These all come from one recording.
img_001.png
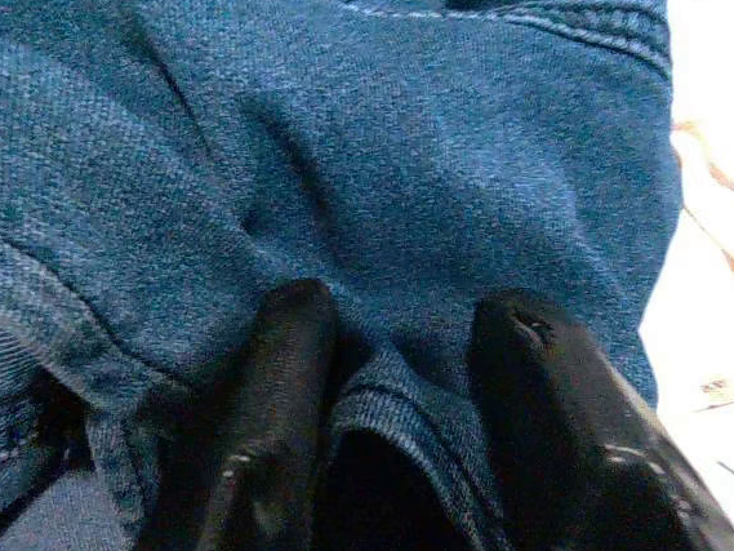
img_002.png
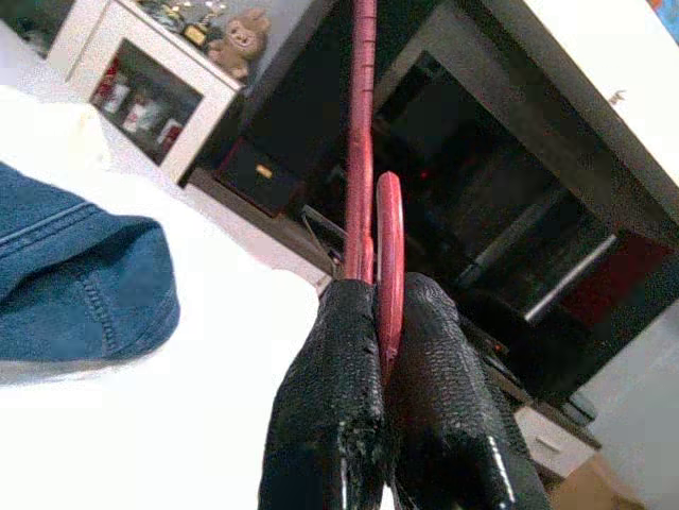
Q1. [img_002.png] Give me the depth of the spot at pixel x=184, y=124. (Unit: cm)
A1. 127.7cm

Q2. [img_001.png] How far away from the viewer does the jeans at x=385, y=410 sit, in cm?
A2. 8.2cm

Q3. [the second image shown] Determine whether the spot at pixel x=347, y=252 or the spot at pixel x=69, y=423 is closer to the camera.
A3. the spot at pixel x=347, y=252

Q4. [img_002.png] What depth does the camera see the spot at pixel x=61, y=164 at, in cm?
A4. 44.3cm

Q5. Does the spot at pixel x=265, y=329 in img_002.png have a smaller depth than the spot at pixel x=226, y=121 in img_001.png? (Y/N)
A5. N

